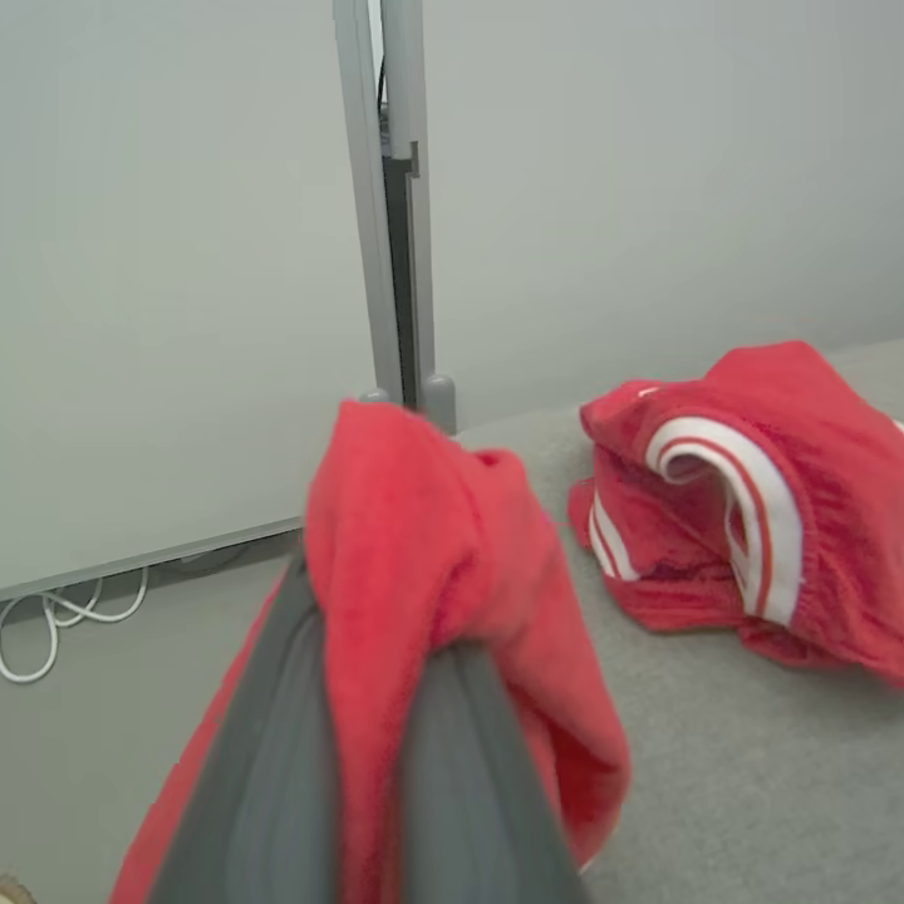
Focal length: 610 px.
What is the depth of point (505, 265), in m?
0.68
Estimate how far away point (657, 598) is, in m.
0.27
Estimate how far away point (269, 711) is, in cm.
6.5
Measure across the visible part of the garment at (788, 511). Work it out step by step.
True span ~ 12.1 cm
Endpoints: (754, 649), (826, 363)
Apparent span = sqrt((826 - 754)**2 + (649 - 363)**2) = 295 px
